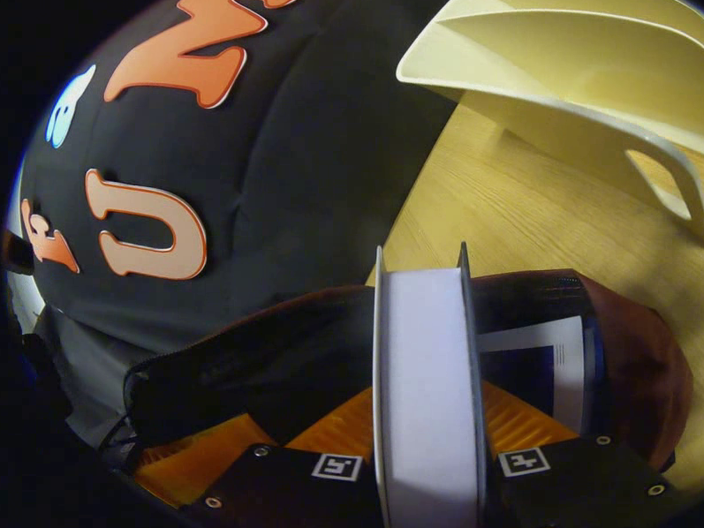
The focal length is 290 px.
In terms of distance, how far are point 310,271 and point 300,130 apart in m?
0.33

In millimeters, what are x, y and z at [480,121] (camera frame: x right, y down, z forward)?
(182, -250, 347)

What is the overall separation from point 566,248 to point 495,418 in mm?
180

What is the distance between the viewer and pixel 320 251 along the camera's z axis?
57.6cm

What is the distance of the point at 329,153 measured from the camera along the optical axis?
43.5 cm

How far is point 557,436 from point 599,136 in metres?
0.14

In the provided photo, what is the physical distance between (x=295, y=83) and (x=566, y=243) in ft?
1.40

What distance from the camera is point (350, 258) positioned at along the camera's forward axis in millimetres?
607

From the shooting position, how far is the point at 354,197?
0.51 meters

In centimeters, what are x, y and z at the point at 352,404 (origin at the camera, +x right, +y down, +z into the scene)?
(-0.3, 7.2, 11.4)

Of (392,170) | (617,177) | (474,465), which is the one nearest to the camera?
(474,465)

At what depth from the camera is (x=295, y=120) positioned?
0.38 meters

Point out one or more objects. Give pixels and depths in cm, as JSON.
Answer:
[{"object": "book", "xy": [427, 398], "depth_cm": 9.4}]

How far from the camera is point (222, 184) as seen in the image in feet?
1.41

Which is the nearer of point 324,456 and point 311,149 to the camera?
point 324,456

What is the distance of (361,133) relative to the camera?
422mm

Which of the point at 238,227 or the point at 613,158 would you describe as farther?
the point at 238,227

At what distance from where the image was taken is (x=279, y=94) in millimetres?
346
